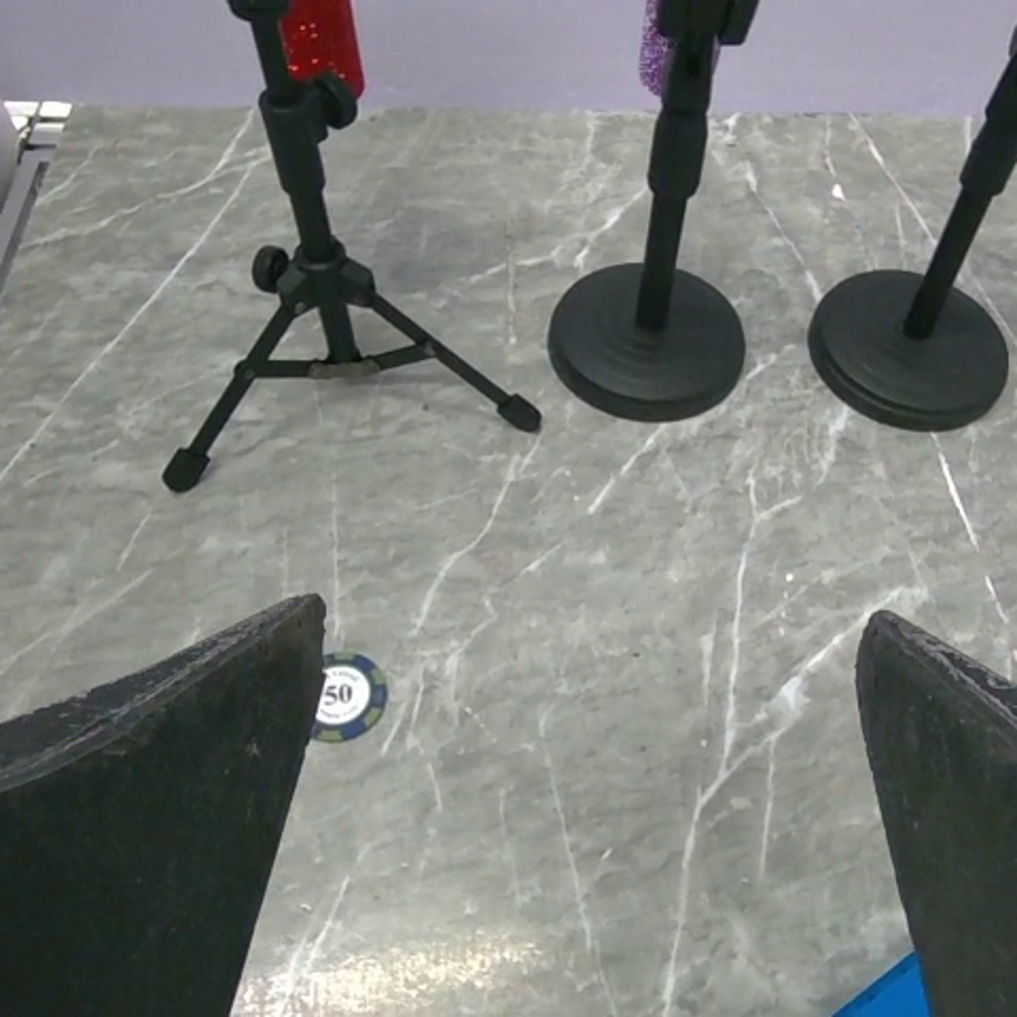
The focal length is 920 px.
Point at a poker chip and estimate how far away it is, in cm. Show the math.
Position in the image: (350, 700)
Endpoints: (345, 740), (360, 655)
Size in the image = √((360 − 345)² + (740 − 655)²) = 86 px
Real size ≈ 3.7 cm
Depth = focal length × real size ÷ size in the image = 920 × 3.7 ÷ 86 = 39.6 cm
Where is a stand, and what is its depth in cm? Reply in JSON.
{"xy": [314, 276], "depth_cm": 41.5}
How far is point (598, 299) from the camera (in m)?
0.511
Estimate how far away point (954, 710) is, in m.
0.104
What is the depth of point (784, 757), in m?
0.393
